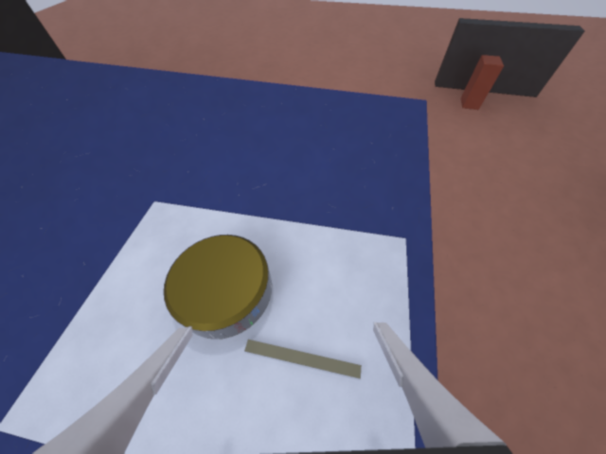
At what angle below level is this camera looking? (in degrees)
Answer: 55
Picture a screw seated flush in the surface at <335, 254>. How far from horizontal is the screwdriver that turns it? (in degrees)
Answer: 90
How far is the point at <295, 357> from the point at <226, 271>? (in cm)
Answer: 9
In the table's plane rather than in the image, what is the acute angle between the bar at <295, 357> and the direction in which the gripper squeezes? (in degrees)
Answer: 14
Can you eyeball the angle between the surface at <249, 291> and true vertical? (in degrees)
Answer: 90
